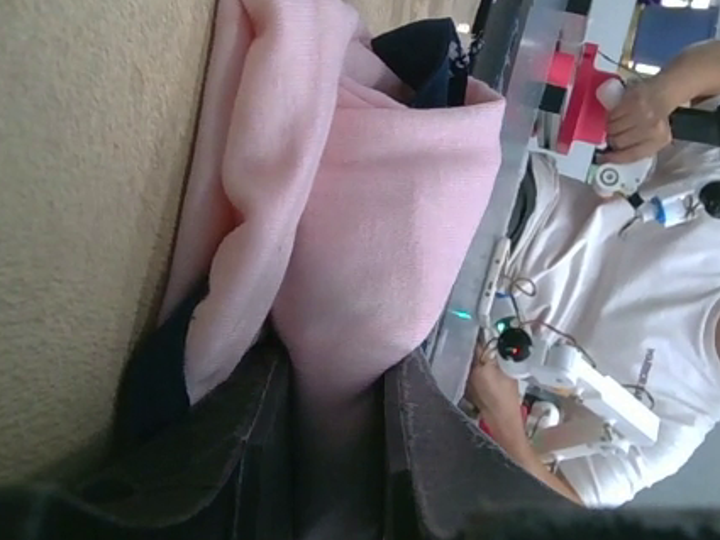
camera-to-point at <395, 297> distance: 0.12 metres
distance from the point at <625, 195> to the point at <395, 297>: 1.13 metres
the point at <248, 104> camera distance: 0.10 metres
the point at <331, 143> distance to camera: 0.11 metres
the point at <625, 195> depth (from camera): 1.16 metres
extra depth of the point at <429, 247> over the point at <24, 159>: 0.06 metres
